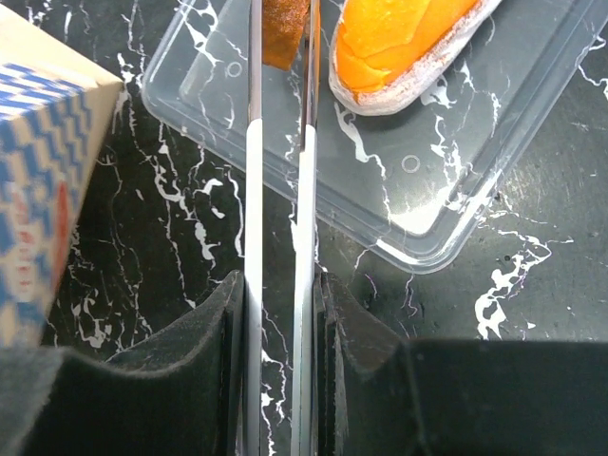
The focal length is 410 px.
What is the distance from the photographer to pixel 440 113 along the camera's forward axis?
25.3cm

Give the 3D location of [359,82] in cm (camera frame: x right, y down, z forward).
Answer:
(3.0, -7.7, 21.9)

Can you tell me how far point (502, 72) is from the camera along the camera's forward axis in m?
0.244

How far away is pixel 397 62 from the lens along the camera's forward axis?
0.212 meters

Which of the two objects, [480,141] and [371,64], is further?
[480,141]

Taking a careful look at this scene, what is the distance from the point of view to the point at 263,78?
0.951 ft

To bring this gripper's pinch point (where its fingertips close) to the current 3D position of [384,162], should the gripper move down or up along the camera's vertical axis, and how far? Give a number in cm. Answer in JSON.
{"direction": "up", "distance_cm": 6.0}

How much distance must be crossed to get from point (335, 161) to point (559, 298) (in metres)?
0.155

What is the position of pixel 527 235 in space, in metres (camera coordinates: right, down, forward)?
(0.129, 0.004, 0.236)

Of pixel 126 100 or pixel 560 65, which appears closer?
pixel 560 65

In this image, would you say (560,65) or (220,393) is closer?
(220,393)

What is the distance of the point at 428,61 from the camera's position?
0.214 meters

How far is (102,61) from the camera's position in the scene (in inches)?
13.15

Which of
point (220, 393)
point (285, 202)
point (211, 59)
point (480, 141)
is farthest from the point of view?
point (211, 59)

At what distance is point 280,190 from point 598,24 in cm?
20.9

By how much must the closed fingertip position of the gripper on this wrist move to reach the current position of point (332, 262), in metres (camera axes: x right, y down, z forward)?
(0.026, 0.004, 0.120)

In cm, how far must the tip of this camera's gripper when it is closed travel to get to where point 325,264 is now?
12.3

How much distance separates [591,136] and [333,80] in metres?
0.148

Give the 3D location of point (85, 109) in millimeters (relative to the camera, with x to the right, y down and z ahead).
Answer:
(-140, -76, 263)

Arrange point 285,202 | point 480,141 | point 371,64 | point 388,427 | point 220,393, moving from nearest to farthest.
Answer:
1. point 388,427
2. point 220,393
3. point 371,64
4. point 480,141
5. point 285,202

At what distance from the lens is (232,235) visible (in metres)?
0.291

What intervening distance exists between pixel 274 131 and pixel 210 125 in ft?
0.165

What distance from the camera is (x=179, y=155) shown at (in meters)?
0.307

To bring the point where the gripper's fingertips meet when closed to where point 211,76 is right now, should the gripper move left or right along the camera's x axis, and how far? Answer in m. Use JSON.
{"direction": "left", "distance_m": 0.060}

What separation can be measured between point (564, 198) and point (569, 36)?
9.3 cm

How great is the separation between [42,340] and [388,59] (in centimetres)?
33.9

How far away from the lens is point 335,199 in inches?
10.63
